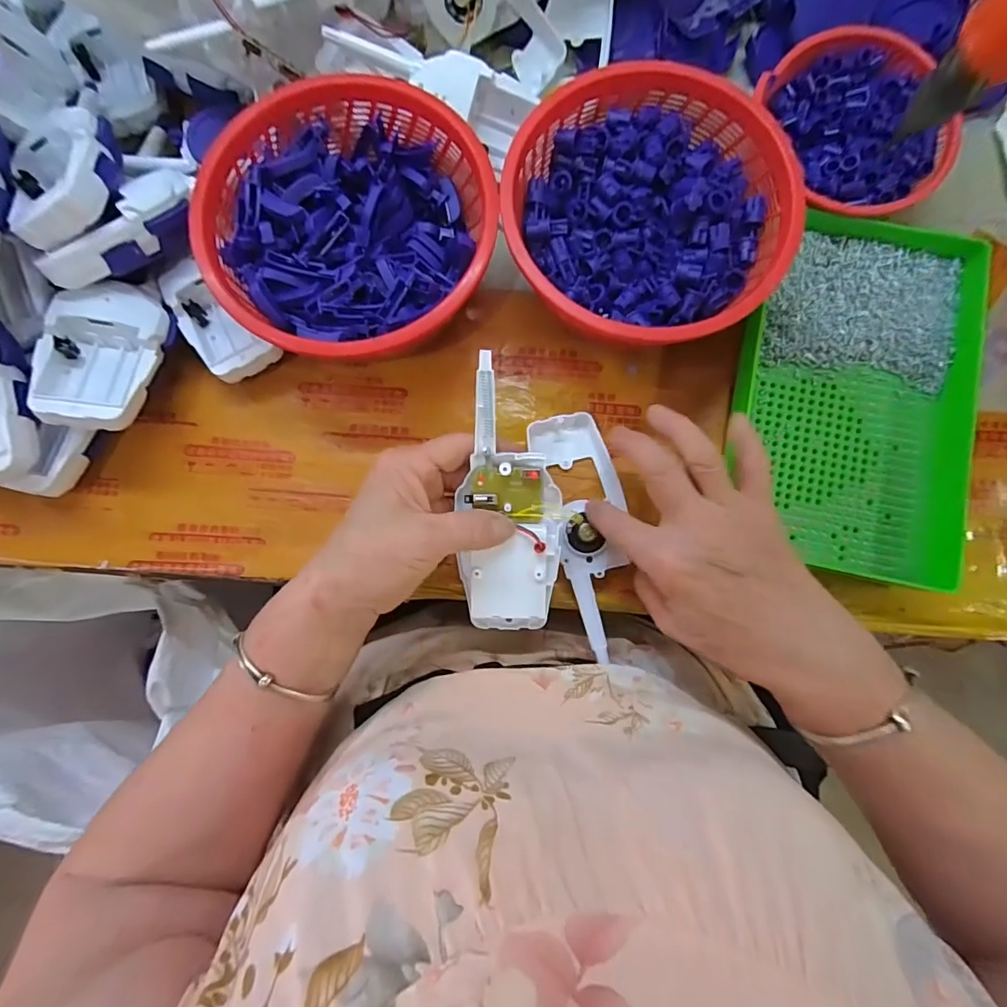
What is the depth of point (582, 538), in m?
0.328
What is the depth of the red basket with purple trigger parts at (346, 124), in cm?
33.5
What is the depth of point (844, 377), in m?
0.319
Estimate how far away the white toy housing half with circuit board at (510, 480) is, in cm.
29.6
